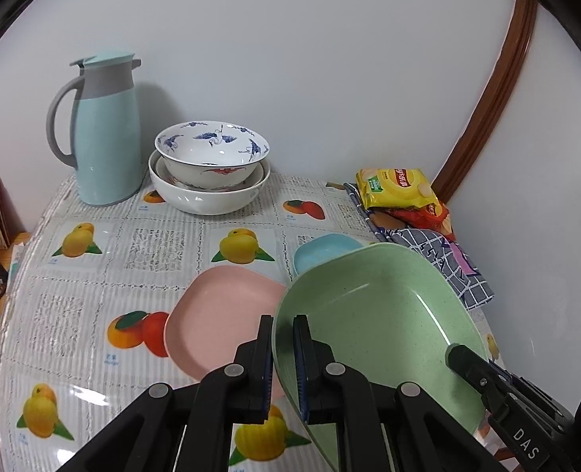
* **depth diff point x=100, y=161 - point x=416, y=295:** 10.4 centimetres
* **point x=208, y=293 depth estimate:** 26.0 centimetres
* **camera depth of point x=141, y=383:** 17.3 centimetres
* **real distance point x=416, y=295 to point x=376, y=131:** 47.9 centimetres
